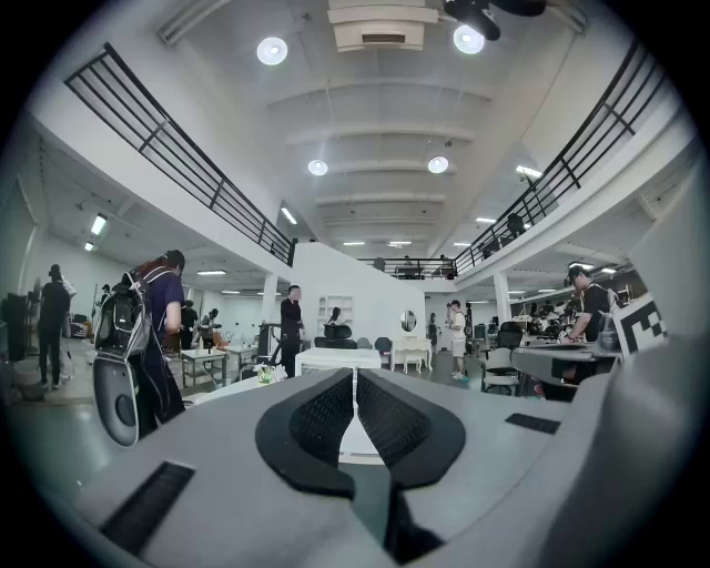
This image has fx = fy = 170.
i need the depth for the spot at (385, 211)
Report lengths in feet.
21.8 ft, roughly.

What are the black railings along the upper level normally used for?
They keep people from falling off the edge of the upper level.

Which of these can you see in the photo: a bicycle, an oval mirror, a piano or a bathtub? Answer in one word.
Mirror

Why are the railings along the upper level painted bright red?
They aren't red; they're black.

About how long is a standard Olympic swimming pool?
A standard Olympic swimming pool is 50 metres long.

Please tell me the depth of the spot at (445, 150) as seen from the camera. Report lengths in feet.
Roughly 13.1 ft from the viewpoint.

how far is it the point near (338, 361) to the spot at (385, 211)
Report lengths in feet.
My estimate is 22.8 ft.

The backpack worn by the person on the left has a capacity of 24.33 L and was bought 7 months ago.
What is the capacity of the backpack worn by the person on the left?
24.33 L

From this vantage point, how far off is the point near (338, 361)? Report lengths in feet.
2.6 ft.

